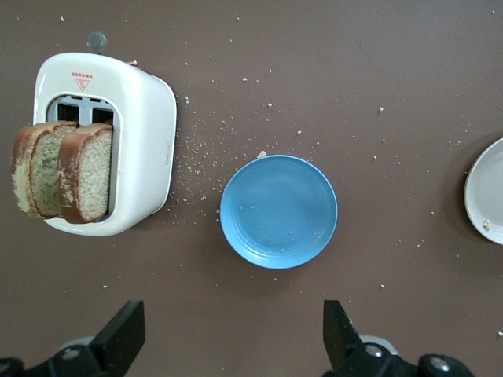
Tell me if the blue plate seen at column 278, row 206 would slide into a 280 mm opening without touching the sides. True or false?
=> true
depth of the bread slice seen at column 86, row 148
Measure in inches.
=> 12 in
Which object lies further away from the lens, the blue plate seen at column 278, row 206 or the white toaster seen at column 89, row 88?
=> the blue plate
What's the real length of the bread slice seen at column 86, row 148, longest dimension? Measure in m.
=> 0.10 m
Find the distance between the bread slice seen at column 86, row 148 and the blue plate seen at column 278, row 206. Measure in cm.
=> 31 cm
